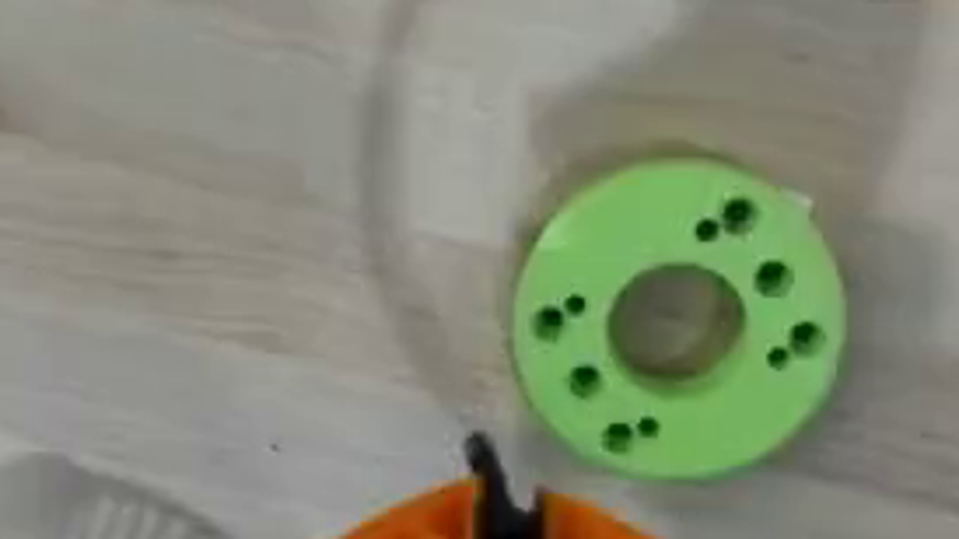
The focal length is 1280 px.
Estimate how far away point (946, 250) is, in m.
0.351
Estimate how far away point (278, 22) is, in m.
0.349
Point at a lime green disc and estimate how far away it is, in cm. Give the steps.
Position in the image: (677, 320)
Edge pixels: (512, 318), (845, 318)
Span in the image = 845 - 512 = 333 px
Real span ≈ 8.9 cm
Distance = focal length × real span / span in the image = 1280 × 8.9 / 333 = 34.2 cm
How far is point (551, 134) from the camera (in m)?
0.352
